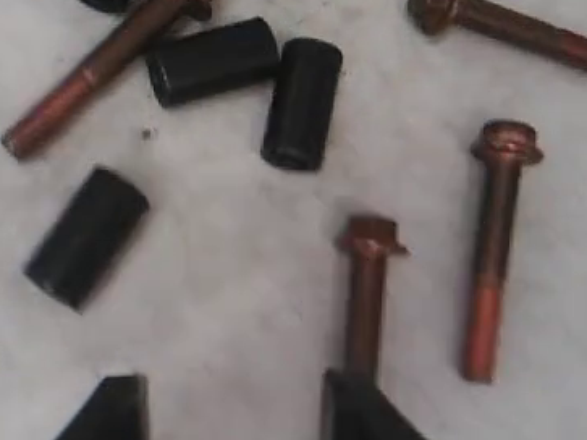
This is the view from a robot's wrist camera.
(1) What distance is the sleeve at (x=88, y=236) from the camera at? Reply in plain English.
Solution: The camera is separated from the sleeve at (x=88, y=236) by 7.6 inches.
(2) How far away does the spot at (x=445, y=88) sit from the point where this was shot? Reply in plain English.
Solution: The distance between the lens and the spot at (x=445, y=88) is 9.6 inches.
(3) Work out how far the spot at (x=282, y=393) is from the camera's viewpoint. Reply in plain English.
Solution: Seen from the camera, the spot at (x=282, y=393) lies at a depth of 8.5 inches.
(4) Tell me how far into the scene the bolt at (x=369, y=293) sits, measured from the camera. Reply in plain English.
Solution: The bolt at (x=369, y=293) has a depth from the camera of 8.6 inches.
(5) How far back from the lens is the spot at (x=49, y=125)? Reply in plain English.
Solution: The spot at (x=49, y=125) lies at roughly 7.9 inches from the camera.
(6) How far into the scene is the spot at (x=439, y=76), counting from the camera? Reply in plain English.
Solution: The depth of the spot at (x=439, y=76) is 9.6 inches.
